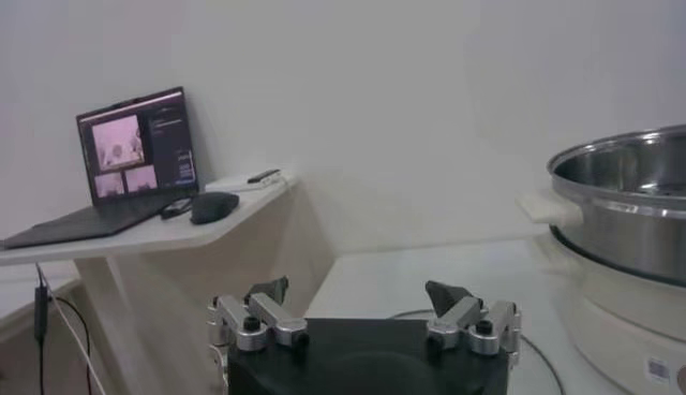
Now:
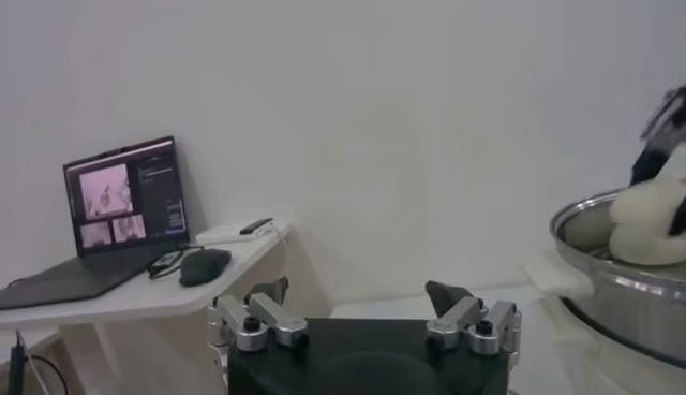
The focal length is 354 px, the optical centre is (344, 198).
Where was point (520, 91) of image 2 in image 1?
[530, 42]
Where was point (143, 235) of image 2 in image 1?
[154, 185]
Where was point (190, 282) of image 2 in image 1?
[200, 220]
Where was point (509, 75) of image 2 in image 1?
[520, 24]
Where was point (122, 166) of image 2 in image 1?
[133, 118]
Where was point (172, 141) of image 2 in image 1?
[181, 92]
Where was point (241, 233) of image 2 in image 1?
[249, 182]
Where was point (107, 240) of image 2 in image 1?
[120, 190]
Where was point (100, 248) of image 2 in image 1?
[113, 197]
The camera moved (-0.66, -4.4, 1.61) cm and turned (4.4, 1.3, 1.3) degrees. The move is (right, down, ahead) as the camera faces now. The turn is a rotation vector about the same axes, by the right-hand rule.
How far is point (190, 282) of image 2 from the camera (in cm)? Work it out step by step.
Same point in image 1: (200, 220)
Lens distortion: small
Without the rotation = (200, 220) rotated by (-4.4, -1.3, -1.3) degrees = (190, 251)
Shift in y = 251 − 282 = -31 px
Pixels from centre = 251 − 198 = 53 px
Depth = (focal length × move down − pixels from centre × move ahead) / shift = (354 × (-4.4) − 53 × 1.61) / (-31) = (-1557.6 − 85.33) / (-31) = -1642.93 / (-31) = 53.0 cm
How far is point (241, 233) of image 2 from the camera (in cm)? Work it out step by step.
Same point in image 1: (249, 182)
Lens distortion: small
Without the rotation = (249, 182) rotated by (-4.4, -1.3, -1.3) degrees = (240, 211)
Shift in y = 211 − 233 = -22 px
Pixels from centre = 211 − 198 = 13 px
Depth = (focal length × move down − pixels from centre × move ahead) / shift = (354 × (-4.4) − 13 × 1.61) / (-22) = (-1557.6 − 20.93) / (-22) = -1578.53 / (-22) = 71.8 cm
